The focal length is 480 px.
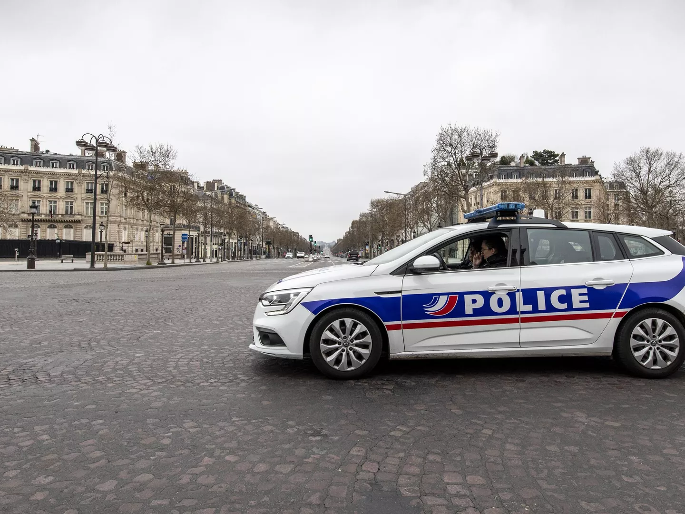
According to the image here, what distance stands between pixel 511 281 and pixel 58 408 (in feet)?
13.8

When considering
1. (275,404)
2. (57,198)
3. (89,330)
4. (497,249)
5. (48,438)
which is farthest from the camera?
(57,198)

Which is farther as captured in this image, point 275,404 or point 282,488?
point 275,404

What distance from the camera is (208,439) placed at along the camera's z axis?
3.43 m

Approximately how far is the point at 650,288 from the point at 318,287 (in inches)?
135

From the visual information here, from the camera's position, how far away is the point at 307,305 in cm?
481

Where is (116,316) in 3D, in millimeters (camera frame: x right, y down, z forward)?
(-4390, 1169, 9785)

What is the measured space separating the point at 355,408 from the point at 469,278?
175 centimetres

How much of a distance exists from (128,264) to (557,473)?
50.9 metres

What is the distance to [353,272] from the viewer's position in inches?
195

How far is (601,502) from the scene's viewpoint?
8.09 feet

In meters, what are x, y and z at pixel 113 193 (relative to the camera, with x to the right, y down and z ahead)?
(-34.25, -9.57, 75.58)

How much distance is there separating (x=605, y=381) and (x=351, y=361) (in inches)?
102

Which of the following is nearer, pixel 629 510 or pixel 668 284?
pixel 629 510

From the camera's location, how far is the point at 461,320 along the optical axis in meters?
4.73

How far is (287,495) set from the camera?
8.74ft

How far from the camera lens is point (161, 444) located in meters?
3.38

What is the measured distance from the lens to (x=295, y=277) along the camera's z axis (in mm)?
5410

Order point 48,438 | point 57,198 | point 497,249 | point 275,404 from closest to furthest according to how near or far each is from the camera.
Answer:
point 48,438 → point 275,404 → point 497,249 → point 57,198

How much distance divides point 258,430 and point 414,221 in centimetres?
6693

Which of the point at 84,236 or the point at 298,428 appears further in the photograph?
the point at 84,236

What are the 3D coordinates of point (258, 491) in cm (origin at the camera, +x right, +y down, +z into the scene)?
(-46, 130, 270)

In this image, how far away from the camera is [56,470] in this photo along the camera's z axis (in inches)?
119
